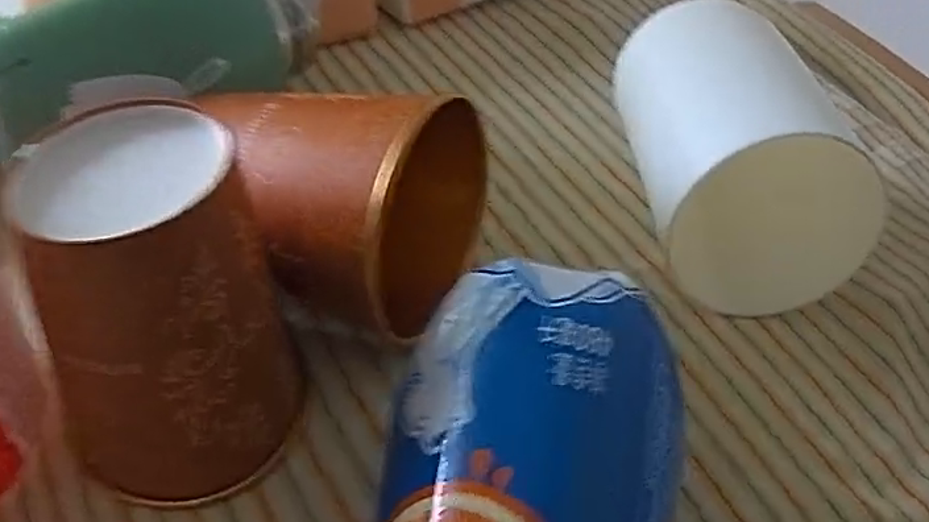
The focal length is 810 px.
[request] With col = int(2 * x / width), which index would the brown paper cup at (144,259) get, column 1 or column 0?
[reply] Column 0
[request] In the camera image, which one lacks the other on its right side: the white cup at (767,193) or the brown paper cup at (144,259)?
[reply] The white cup
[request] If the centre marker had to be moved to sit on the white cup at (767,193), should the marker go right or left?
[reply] Right
